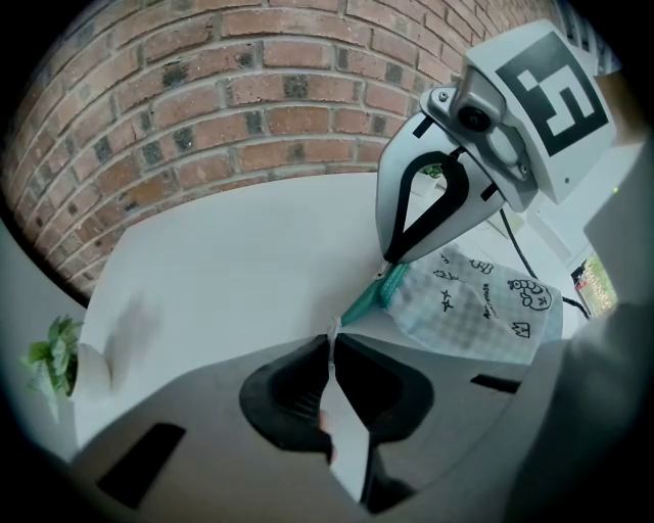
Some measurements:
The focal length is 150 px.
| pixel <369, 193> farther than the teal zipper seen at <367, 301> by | 15 cm |
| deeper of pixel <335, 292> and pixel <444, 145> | pixel <335, 292> |
